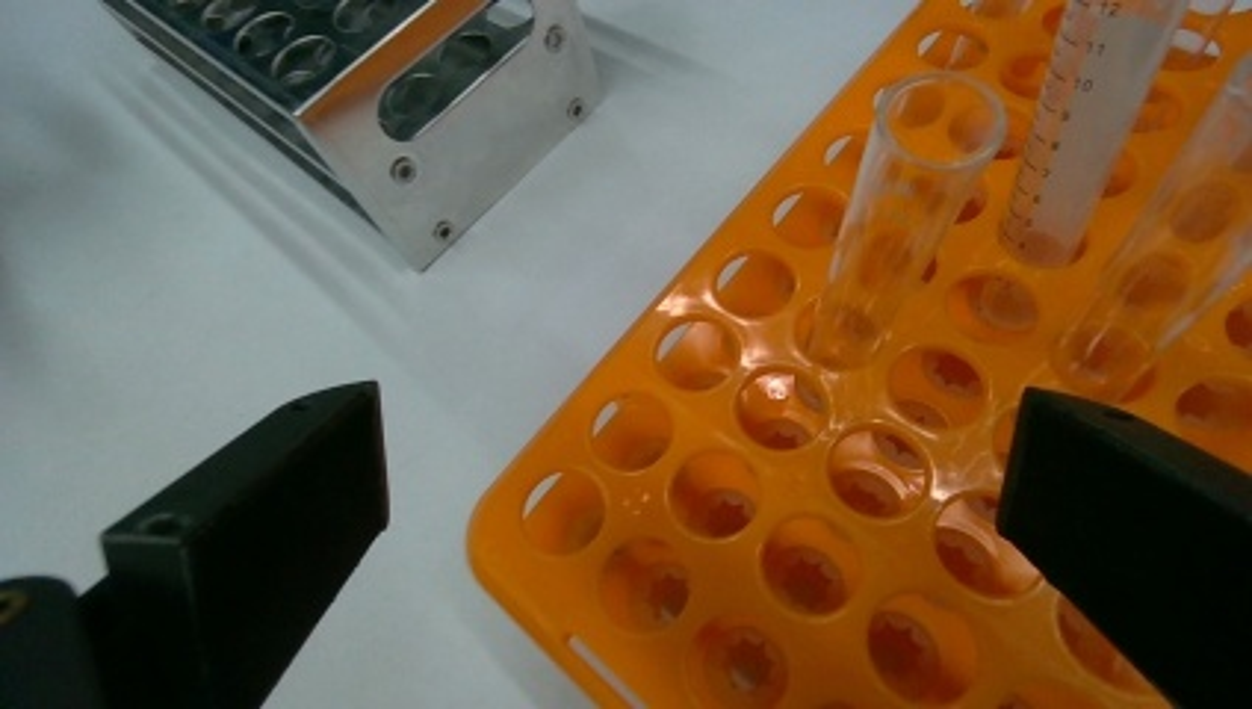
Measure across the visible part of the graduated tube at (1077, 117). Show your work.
Physical size ≈ 1.6 cm
Edge pixels: (1039, 100), (1122, 138)
Size in pixels = √((1122 − 1039)² + (138 − 100)²) = 91 px
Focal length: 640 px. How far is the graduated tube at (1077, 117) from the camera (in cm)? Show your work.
Depth = focal length × physical size / size in pixels = 640 × 1.6 / 91 = 11.3 cm
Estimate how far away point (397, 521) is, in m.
0.192
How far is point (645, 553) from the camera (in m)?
0.128
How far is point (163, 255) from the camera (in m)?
0.268
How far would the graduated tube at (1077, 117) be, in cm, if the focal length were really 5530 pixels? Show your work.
Depth = focal length × physical size / size in pixels = 5530 × 1.6 / 91 = 97.2 cm
